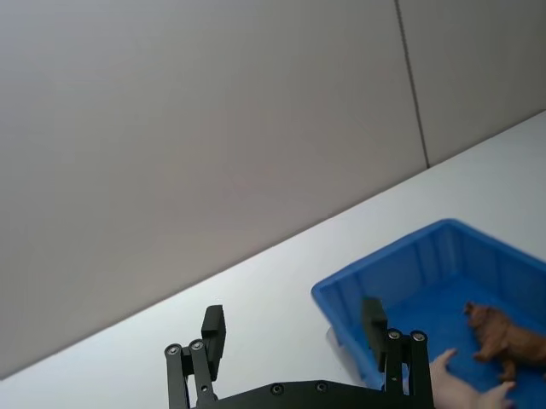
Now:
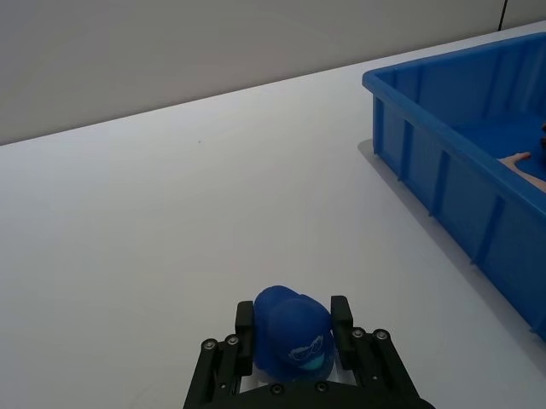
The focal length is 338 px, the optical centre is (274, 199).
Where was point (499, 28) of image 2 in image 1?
[428, 166]
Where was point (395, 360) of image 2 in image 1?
on the gripper
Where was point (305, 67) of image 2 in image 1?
[276, 238]
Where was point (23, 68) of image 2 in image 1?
[41, 303]
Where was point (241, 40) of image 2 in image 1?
[218, 233]
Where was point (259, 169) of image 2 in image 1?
[247, 377]
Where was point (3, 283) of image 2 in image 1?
out of view
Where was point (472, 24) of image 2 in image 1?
[405, 169]
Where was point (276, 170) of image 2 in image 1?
[261, 377]
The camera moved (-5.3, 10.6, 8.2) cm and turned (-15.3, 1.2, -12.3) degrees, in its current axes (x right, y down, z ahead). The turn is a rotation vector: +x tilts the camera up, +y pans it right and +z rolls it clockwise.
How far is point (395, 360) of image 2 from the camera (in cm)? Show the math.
Same point in image 1: it moves with the camera, so can't triangulate
Estimated depth: about 14.0 cm
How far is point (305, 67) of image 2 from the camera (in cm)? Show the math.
Same point in image 1: (276, 238)
Lens distortion: small
Corrected for the turn = (276, 238) rotated by (15.3, -1.2, 12.3) degrees = (270, 147)
Parallax in y = 147 - 67 = 80 px
Pixels from centre = 147 - 199 = -52 px
Depth = (focal length * move down - pixels from centre * move ahead) / parallax = (338 * 10.6 - (-52) * 8.2) / 80 = (3582.8 - (-426.4)) / 80 = 4009.2 / 80 = 50.1 cm
